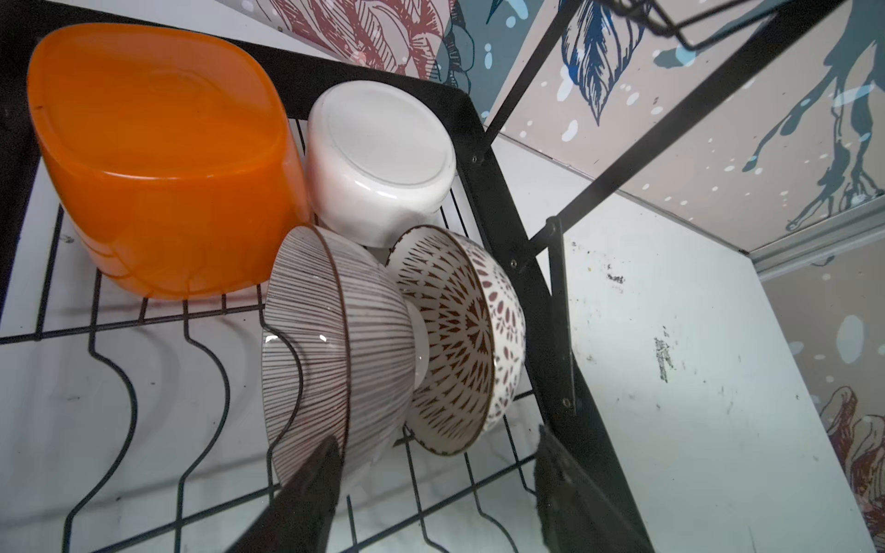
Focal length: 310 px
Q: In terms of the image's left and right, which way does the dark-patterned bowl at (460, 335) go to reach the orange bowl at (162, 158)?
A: Left
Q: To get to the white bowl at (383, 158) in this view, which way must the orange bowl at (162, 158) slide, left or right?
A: Right
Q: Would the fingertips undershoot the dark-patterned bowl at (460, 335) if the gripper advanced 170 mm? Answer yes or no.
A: No
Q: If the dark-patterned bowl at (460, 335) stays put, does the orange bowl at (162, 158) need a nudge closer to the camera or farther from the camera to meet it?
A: Farther
